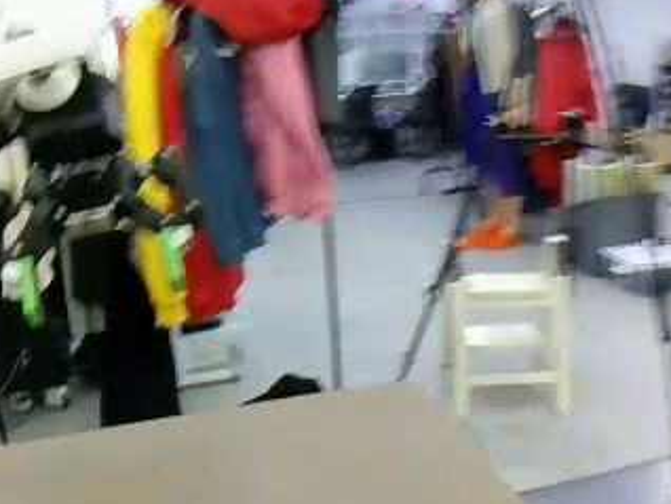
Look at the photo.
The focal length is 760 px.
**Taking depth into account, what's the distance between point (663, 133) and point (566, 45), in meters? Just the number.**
2.31

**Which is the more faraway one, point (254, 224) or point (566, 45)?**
point (566, 45)

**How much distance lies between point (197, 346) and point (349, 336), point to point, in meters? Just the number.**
0.69

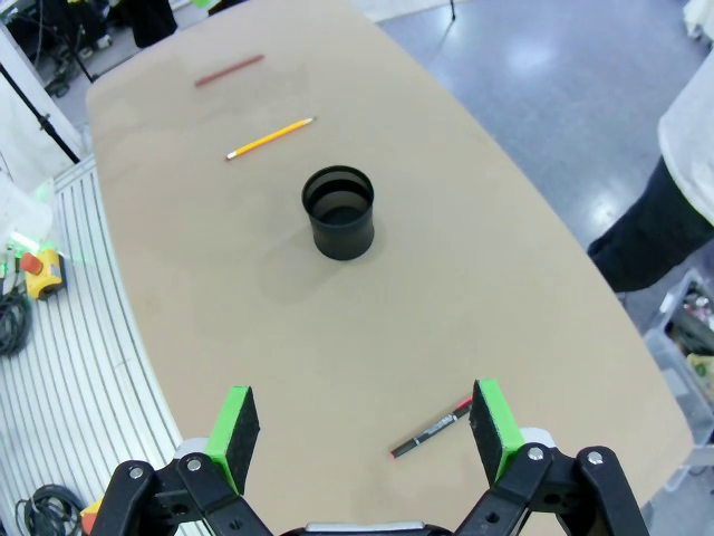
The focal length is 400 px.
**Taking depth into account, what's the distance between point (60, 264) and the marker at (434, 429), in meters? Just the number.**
0.78

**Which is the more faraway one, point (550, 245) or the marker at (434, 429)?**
point (550, 245)

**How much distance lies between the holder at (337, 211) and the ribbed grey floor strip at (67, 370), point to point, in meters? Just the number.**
0.60

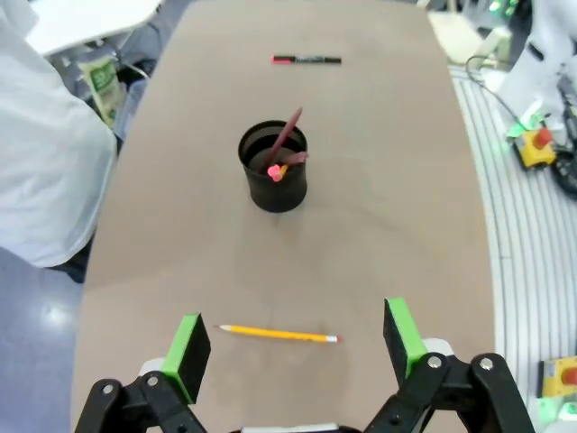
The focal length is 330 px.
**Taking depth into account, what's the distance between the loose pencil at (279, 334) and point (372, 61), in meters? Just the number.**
0.51

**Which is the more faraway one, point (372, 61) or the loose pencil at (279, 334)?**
point (372, 61)

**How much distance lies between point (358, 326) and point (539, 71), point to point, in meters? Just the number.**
0.68

